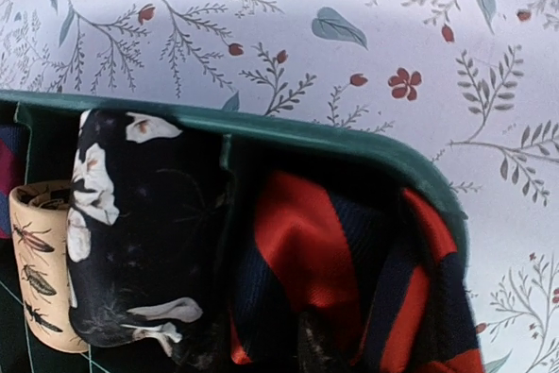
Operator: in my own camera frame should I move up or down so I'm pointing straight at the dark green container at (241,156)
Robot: up
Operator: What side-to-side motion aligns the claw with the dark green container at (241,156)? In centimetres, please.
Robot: left: 0.6
